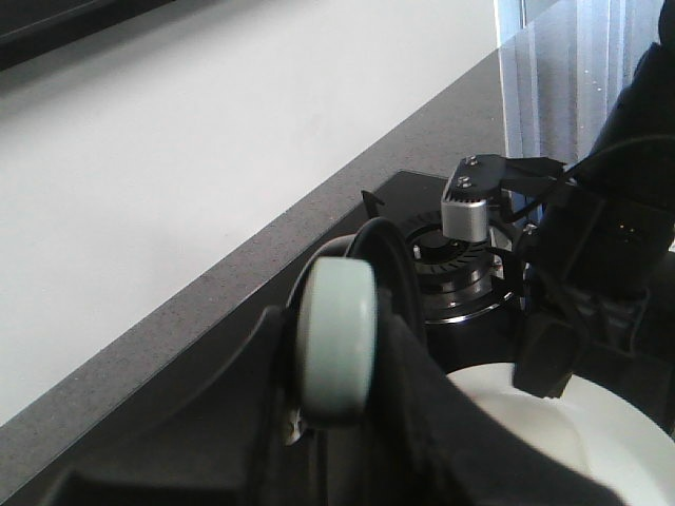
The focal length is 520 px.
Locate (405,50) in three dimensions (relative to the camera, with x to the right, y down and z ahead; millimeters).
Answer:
(111, -297, 858)

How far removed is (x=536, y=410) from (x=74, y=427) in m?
0.43

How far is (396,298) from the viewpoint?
249mm

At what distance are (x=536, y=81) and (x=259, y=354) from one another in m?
0.92

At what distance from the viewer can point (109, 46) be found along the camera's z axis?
1.714 ft

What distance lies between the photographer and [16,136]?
482mm

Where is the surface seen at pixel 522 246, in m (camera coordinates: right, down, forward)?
(0.108, 0.010, 0.306)

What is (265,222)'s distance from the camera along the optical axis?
0.73 meters

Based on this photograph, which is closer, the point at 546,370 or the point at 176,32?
the point at 546,370

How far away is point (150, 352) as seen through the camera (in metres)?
0.57

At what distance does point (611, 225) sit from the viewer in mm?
266

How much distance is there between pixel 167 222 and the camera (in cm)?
61.8

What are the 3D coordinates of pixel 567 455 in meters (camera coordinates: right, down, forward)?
(0.143, 0.141, 0.324)

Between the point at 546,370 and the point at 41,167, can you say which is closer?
the point at 546,370

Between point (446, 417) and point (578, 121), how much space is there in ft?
2.54

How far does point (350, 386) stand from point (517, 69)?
38.75 inches

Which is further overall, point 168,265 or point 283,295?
point 168,265

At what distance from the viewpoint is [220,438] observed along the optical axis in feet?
0.22

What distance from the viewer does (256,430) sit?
69 millimetres

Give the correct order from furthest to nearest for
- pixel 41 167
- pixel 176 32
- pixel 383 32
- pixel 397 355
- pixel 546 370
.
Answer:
pixel 383 32
pixel 176 32
pixel 41 167
pixel 546 370
pixel 397 355

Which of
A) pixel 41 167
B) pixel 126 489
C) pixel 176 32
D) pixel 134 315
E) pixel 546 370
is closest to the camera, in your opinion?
pixel 126 489

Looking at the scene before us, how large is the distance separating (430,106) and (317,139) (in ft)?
0.89

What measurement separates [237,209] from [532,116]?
471 millimetres
